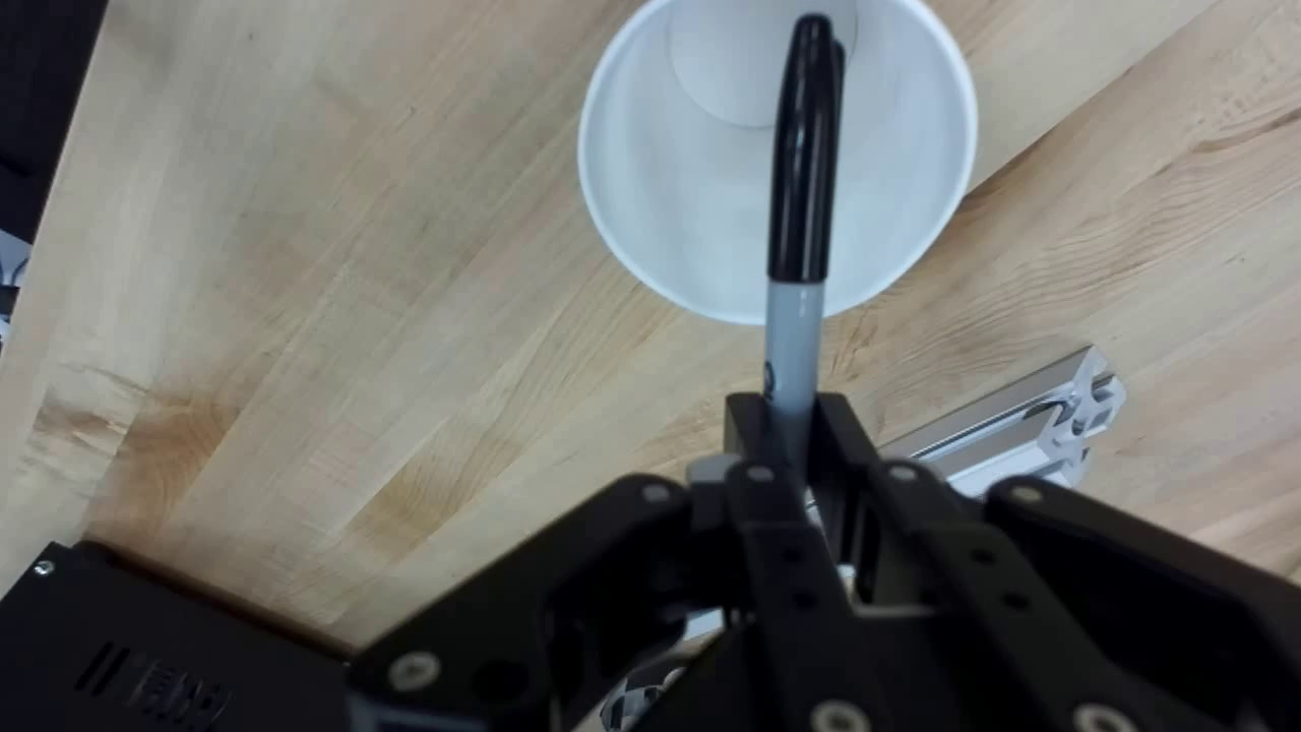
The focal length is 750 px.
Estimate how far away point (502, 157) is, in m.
0.29
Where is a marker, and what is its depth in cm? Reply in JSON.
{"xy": [806, 135], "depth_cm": 14.4}
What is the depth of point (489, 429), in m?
0.39
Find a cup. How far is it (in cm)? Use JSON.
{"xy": [679, 105], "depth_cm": 25.6}
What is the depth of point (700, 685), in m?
0.08
